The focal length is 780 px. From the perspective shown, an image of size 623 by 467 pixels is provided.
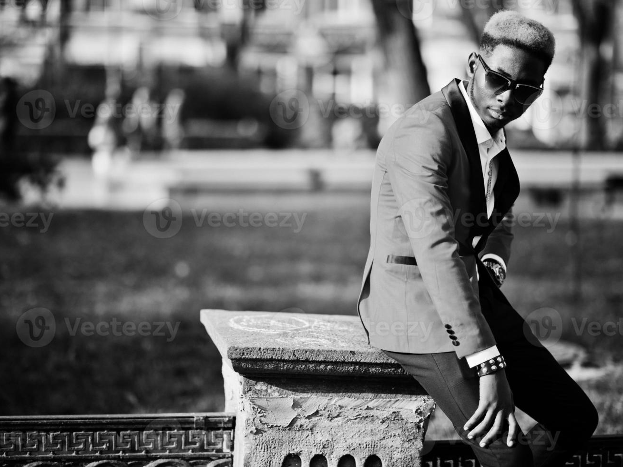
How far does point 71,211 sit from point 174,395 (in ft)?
25.0

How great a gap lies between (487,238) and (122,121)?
1678 cm

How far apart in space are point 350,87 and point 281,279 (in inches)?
1024

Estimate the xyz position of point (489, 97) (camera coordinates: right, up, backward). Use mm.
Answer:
(621, 475, -2714)

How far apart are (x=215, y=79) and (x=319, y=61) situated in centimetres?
851

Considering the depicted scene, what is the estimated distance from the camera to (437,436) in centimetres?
483

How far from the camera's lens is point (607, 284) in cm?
886

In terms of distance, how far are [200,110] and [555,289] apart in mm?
18134

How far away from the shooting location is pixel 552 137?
20487 millimetres

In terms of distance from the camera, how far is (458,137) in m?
2.67

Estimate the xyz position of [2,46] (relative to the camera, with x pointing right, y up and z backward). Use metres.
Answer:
(-3.36, 2.03, -8.53)

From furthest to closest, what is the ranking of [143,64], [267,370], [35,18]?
[143,64], [35,18], [267,370]

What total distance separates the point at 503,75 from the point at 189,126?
21743 mm

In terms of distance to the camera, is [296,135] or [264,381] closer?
[264,381]

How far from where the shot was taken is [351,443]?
9.70 feet

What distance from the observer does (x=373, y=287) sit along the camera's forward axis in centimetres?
284

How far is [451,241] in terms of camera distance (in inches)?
98.6

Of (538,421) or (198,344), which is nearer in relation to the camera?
(538,421)

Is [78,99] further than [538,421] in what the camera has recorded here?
Yes

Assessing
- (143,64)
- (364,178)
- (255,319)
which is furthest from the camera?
(143,64)

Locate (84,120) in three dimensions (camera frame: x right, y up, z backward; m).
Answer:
(-6.31, 3.13, -21.74)

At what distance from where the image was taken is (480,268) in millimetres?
2936

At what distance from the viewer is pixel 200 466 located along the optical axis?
321 cm
